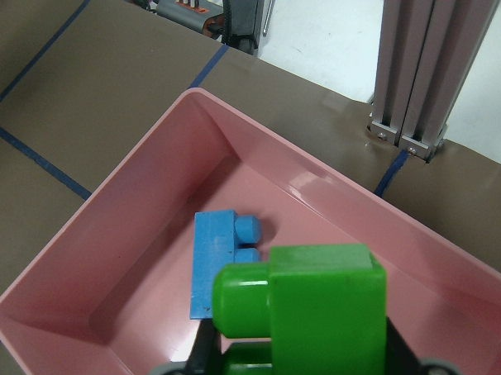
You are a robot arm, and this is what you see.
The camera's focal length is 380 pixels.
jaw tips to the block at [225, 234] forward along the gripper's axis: 18.3 cm.
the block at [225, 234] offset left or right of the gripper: 4.9 cm left.
